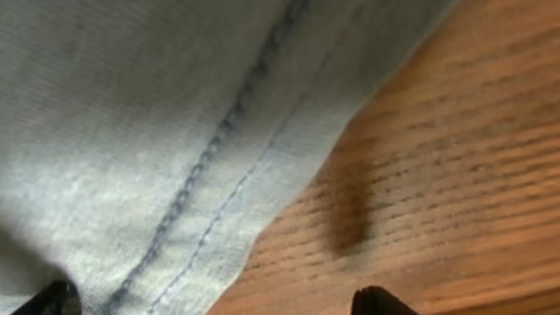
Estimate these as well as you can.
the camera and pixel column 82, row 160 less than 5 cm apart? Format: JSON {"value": false}
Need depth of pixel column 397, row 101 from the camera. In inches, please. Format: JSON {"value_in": 2.8}
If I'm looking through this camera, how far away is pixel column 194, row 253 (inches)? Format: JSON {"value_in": 3.6}
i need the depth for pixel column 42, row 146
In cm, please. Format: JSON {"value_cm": 6.7}
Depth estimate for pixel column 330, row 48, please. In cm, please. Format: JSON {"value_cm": 6.3}
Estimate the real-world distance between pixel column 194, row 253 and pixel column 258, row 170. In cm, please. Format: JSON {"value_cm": 2.3}
